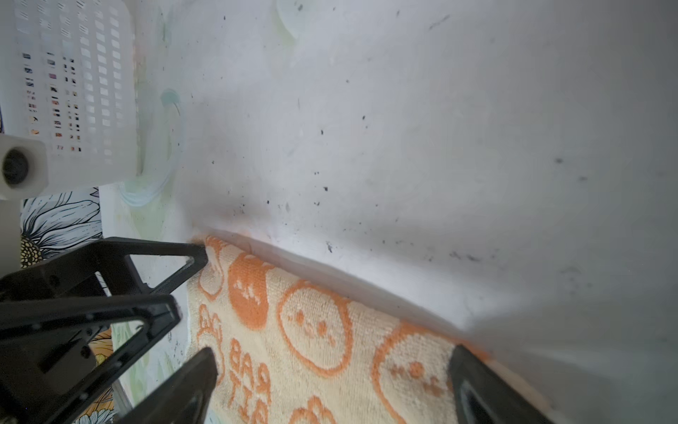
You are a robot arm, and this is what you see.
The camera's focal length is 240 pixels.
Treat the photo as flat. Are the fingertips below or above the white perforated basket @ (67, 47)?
In the photo, the fingertips are below the white perforated basket @ (67, 47).
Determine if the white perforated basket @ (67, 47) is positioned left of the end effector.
Yes.
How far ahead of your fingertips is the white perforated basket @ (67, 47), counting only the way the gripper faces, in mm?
The forward distance from the fingertips along the approach axis to the white perforated basket @ (67, 47) is 228 millimeters.
